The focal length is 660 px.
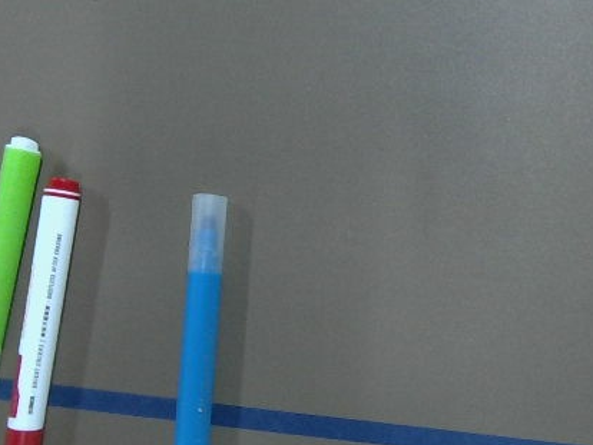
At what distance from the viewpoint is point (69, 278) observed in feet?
1.051

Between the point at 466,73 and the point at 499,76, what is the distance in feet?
0.050

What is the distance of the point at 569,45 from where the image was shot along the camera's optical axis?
298mm

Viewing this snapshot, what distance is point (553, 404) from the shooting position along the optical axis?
285mm

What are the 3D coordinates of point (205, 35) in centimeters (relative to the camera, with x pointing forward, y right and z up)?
(32.2, -4.2, 8.8)

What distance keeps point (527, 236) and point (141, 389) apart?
191 mm

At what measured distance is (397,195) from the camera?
0.303m

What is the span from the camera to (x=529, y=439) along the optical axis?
286 mm

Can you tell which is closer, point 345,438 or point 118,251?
point 345,438

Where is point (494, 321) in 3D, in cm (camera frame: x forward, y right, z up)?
(29.2, 9.0, -4.5)

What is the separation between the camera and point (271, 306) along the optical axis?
306 mm

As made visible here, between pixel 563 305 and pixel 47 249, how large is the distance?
0.770 feet

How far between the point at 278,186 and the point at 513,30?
13.1cm

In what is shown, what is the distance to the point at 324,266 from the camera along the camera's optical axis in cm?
30.4

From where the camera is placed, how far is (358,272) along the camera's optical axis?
0.991ft

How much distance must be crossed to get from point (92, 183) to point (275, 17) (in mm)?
116

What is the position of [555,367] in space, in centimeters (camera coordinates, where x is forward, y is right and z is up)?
(28.7, 11.7, -6.5)

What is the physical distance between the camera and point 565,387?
285 mm

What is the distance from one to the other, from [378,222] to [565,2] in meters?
0.134

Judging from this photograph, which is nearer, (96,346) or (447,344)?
(447,344)

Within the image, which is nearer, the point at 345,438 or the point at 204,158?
the point at 345,438
